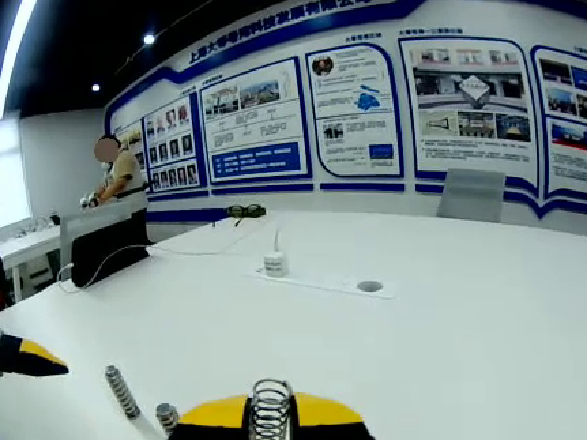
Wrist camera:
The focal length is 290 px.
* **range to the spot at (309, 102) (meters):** 2.22
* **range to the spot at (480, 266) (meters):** 0.47
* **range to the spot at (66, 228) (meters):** 1.13
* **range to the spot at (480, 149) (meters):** 1.65
